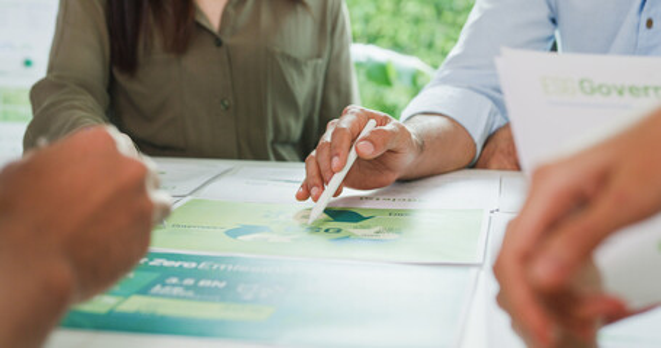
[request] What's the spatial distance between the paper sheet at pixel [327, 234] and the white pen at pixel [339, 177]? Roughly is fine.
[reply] About 10 cm apart.
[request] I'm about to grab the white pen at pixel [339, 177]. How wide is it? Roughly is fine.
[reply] Maybe 1 cm.
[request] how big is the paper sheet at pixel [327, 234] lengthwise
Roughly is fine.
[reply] Roughly 30 cm.
